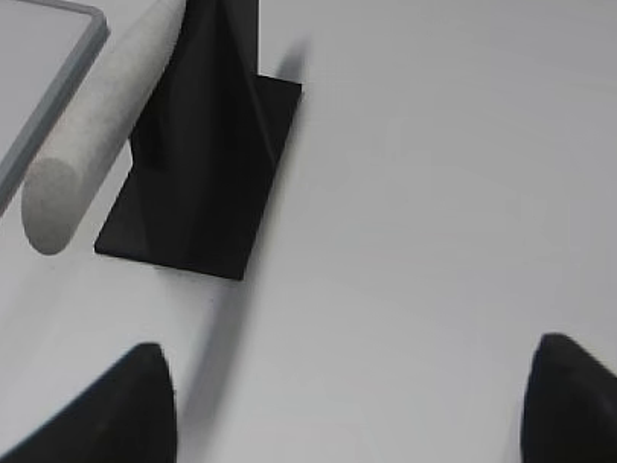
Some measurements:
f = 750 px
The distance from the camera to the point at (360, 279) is 39.7 cm.
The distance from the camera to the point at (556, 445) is 10.5 cm.
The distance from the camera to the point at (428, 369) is 36.7 cm.
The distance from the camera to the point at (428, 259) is 40.8 cm.
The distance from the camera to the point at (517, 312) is 39.0 cm.
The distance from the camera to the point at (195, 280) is 39.1 cm.
